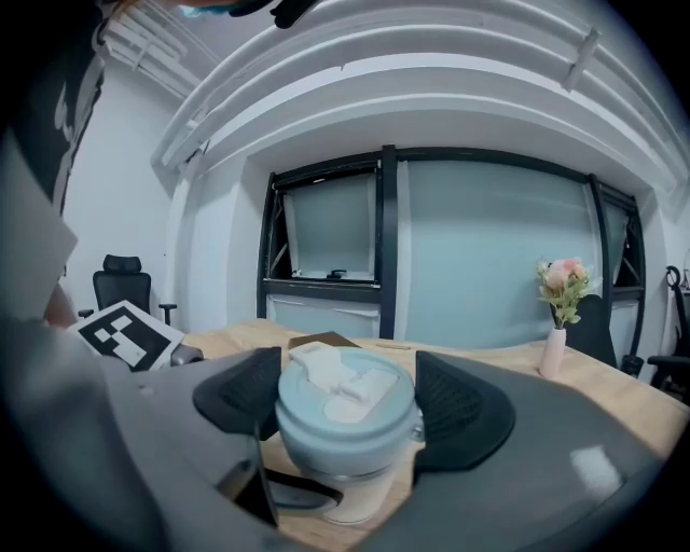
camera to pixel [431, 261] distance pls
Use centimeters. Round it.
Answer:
Close to 88 cm.
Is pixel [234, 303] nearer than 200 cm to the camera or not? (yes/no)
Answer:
yes
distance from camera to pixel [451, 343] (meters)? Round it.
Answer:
It's roughly 0.83 m from the lens.
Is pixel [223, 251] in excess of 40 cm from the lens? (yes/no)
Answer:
yes
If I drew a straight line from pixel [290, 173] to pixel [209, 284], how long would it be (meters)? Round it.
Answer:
1.05 m
